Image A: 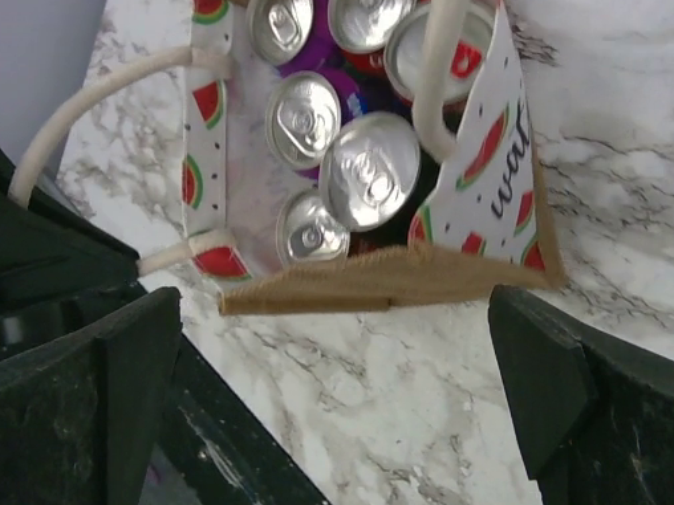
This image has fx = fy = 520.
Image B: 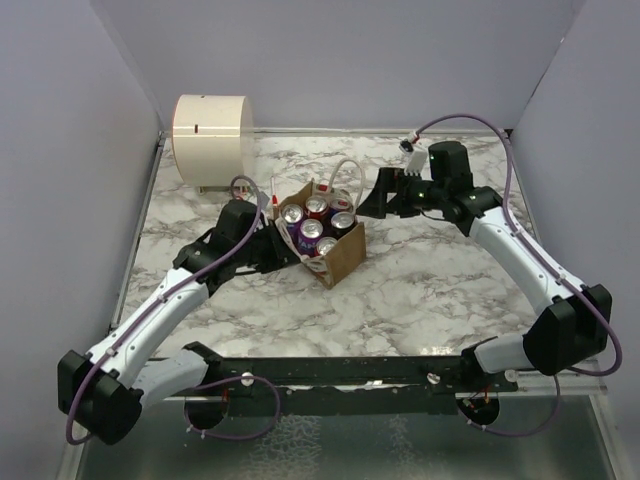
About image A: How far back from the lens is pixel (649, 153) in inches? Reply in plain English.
It's about 11.2 in away.

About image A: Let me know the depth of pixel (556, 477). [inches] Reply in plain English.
I'd say 4.1 in.

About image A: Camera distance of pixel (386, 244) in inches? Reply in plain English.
Depth: 10.1 in.

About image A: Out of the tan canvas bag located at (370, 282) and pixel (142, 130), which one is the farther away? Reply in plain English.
It's pixel (142, 130).

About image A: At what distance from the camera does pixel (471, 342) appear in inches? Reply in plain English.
Pixel (471, 342) sits about 14.1 in away.

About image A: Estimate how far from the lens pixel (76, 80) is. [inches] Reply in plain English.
That's 27.6 in.

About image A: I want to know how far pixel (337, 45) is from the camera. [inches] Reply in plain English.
I'd say 10.9 in.

